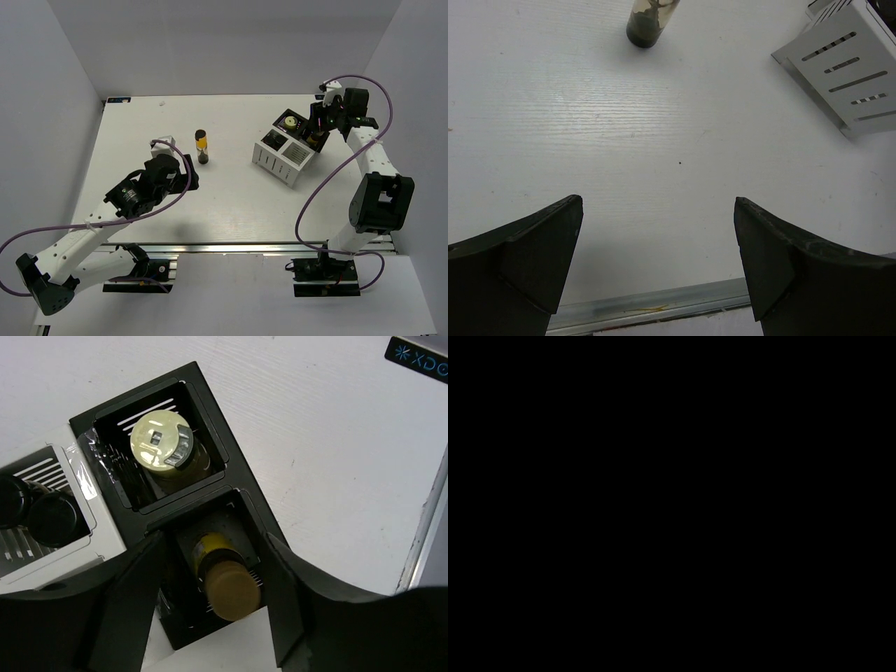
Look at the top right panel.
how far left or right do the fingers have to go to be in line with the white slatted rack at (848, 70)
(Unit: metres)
right by 0.237 metres
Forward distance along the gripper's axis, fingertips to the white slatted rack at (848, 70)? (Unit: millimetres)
around 242 millimetres
